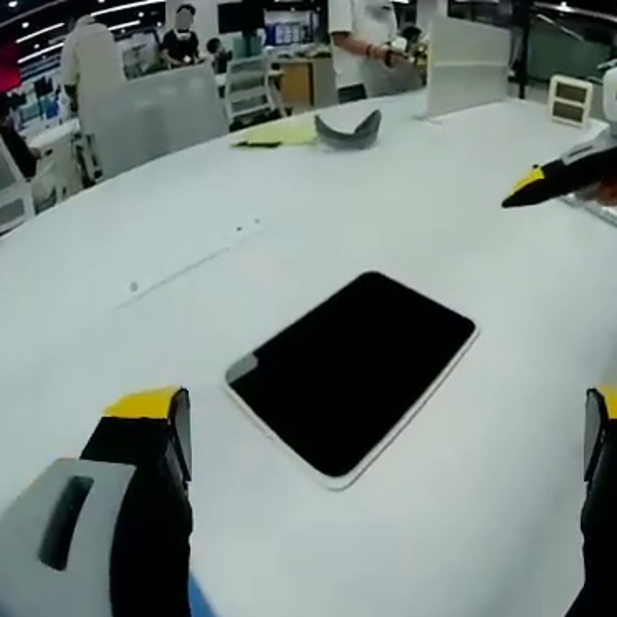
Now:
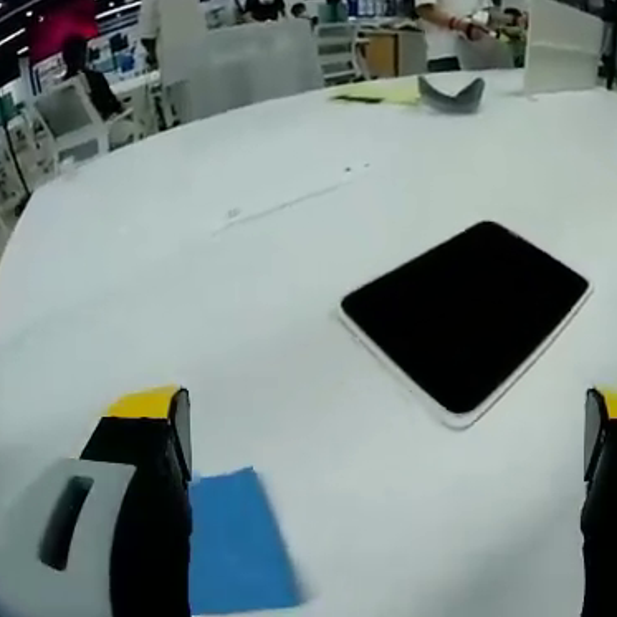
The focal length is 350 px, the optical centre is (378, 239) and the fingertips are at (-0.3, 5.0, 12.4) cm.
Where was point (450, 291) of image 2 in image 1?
[330, 352]
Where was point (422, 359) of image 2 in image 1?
[301, 425]
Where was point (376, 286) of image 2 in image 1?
[259, 354]
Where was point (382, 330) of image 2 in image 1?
[264, 399]
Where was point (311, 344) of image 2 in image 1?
[203, 416]
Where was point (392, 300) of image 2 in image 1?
[275, 366]
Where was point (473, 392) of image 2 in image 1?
[352, 453]
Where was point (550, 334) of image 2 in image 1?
[433, 383]
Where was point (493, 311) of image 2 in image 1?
[372, 368]
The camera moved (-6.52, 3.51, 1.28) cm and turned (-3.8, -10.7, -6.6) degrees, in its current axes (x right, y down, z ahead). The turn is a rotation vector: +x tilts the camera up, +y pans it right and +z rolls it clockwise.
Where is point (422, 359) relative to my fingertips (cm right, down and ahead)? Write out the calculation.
In image 1: (301, 425)
Lens distortion: too large to triangulate
Depth by eye ≈ 27.1 cm
Right of the camera ≈ 3.6 cm
Down from the camera ≈ 9.7 cm
Offset = (right, down, depth) − fingertips = (3.6, 9.7, 27.1) − (-0.3, 5.0, 12.4) = (3.9, 4.7, 14.7) cm
Would the fingertips close on that exact spot? no
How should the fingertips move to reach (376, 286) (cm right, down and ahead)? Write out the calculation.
In image 1: (259, 354)
Lens distortion: too large to triangulate
Depth by eye ≈ 33.9 cm
Right of the camera = (x − centre x) × depth / focal length = (376 − 378) × 33.9 / 350 = -0.2 cm
Down from the camera = (y − centre y) × depth / focal length = (286 − 239) × 33.9 / 350 = 4.6 cm
Offset = (right, down, depth) − fingertips = (-0.2, 4.6, 33.9) − (-0.3, 5.0, 12.4) = (0.1, -0.4, 21.5) cm
Would the fingertips close on that exact spot? no
